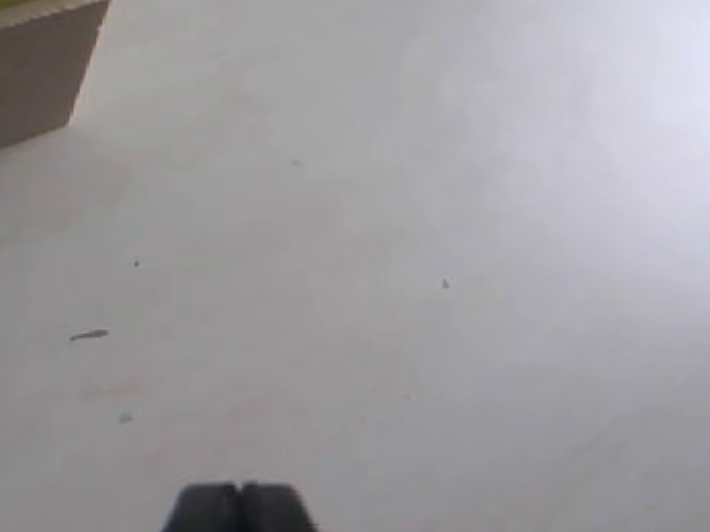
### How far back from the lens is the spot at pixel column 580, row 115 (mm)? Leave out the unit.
496

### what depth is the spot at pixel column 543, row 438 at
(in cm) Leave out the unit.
41.6

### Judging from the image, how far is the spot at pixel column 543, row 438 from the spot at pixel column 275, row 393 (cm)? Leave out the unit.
11.5

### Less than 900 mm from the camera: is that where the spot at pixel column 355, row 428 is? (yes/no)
yes

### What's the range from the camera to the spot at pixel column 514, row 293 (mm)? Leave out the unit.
439

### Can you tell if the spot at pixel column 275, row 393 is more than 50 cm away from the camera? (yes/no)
no

